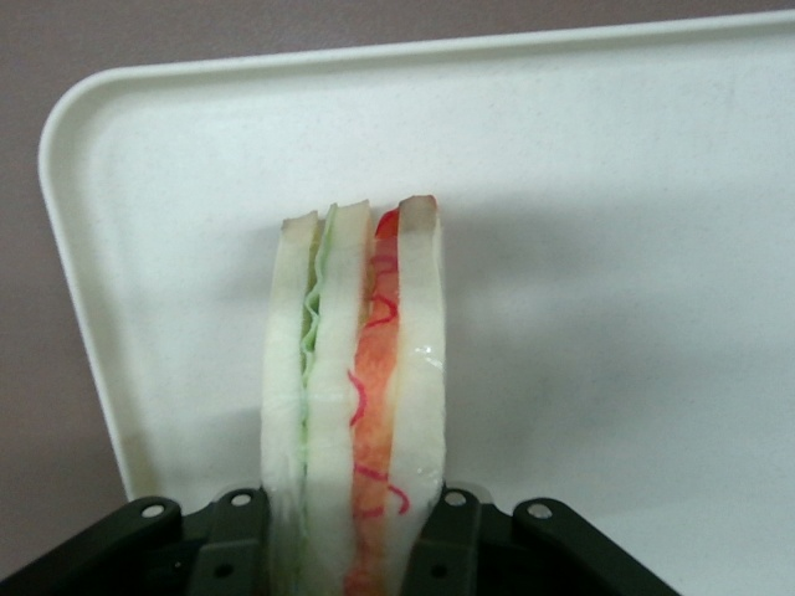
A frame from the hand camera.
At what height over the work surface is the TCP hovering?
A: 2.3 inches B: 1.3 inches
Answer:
B: 1.3 inches
